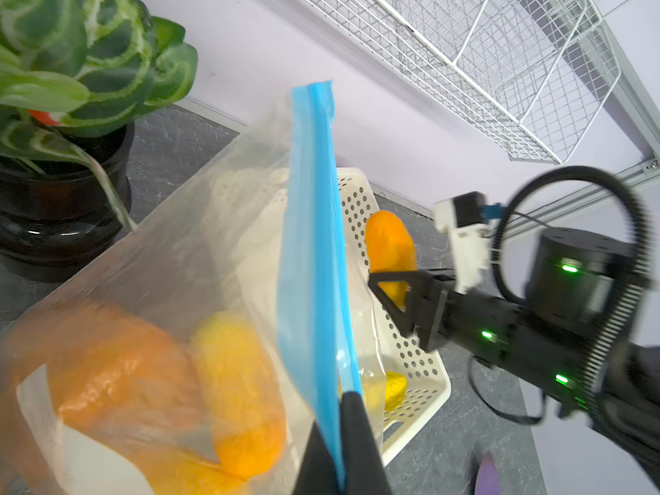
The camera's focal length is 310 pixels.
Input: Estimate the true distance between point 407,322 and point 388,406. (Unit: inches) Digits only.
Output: 8
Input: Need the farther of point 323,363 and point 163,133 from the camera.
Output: point 163,133
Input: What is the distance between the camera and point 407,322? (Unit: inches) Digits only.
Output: 12
